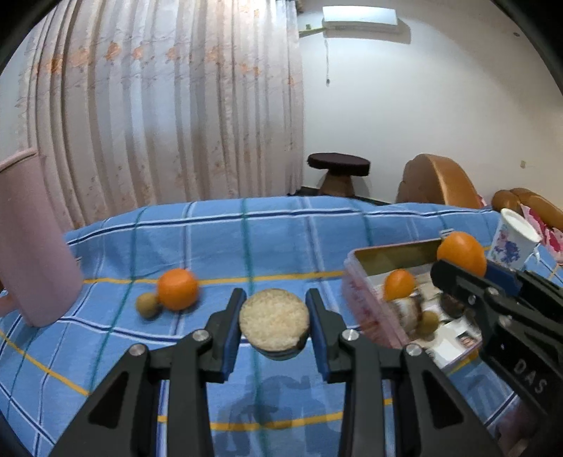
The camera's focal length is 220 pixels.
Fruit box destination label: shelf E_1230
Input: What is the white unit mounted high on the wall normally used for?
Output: It is normally used to cool or heat the air in a room.
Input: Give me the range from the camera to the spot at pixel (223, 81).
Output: 105.4 centimetres
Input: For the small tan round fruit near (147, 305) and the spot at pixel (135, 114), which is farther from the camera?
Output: the spot at pixel (135, 114)
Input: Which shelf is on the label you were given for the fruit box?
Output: Shelf E_1230
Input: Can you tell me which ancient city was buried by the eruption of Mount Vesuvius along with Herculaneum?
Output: Pompeii
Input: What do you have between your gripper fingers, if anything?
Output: A round, tan object with a dark underside is between my fingertips.
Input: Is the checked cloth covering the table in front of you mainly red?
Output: No, it's mainly blue.
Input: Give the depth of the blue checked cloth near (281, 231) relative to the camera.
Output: 26.3 centimetres
